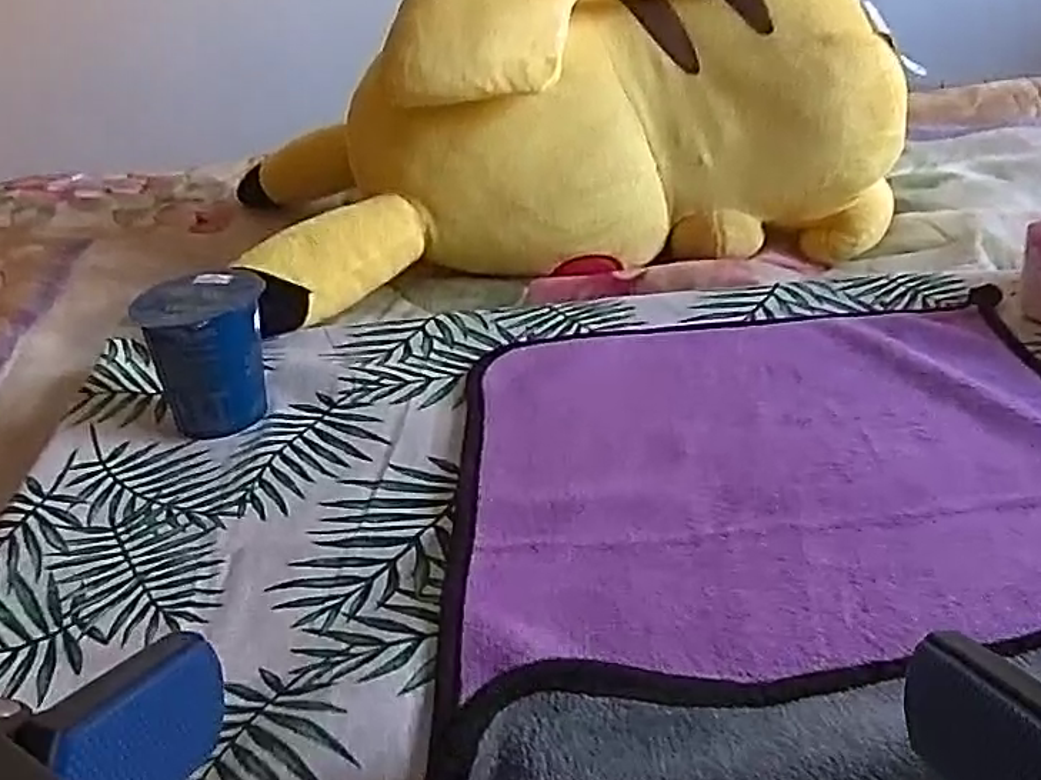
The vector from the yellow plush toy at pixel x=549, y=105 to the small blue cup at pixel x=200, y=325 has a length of 284 mm.
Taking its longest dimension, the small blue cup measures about 81 mm.
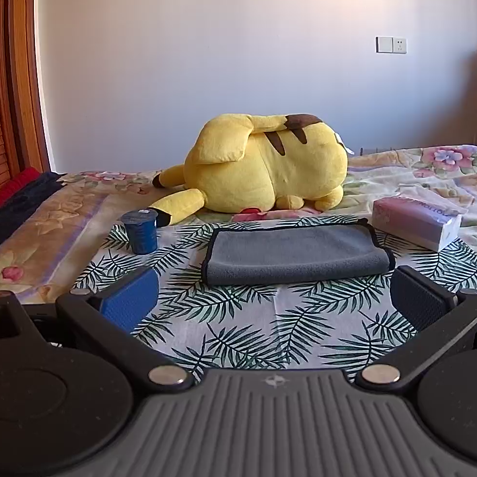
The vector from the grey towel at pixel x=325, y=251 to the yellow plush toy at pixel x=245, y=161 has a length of 307 mm.
